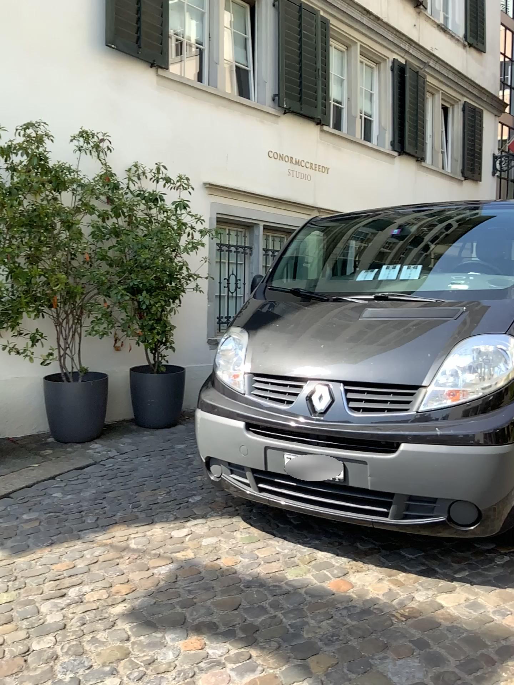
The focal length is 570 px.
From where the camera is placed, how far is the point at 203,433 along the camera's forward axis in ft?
10.9

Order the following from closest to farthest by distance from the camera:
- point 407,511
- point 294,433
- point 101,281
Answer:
1. point 294,433
2. point 407,511
3. point 101,281

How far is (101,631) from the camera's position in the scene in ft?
7.30

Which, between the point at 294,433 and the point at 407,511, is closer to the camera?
the point at 294,433

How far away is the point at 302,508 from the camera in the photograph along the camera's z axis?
322 centimetres

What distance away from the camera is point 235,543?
297cm

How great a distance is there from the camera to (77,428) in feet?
15.8

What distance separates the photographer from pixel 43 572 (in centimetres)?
268

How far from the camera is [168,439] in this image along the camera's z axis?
4.95 m

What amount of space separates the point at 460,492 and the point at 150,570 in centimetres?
147

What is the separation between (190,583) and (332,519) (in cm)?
98

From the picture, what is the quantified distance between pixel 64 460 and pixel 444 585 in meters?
2.94

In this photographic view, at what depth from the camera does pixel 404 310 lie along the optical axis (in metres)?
2.97

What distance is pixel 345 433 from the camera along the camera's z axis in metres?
2.62

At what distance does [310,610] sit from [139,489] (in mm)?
1722

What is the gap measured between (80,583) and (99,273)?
2716 mm

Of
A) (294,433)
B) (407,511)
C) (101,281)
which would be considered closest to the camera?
(294,433)

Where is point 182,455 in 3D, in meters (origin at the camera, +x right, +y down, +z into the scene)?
(-0.60, 0.90, 4.49)

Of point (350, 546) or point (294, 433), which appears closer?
point (294, 433)

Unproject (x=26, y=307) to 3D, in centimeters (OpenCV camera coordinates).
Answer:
(-177, -25, 436)

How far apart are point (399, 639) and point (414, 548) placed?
0.86 m

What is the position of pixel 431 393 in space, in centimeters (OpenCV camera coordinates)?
(78, 24, 256)
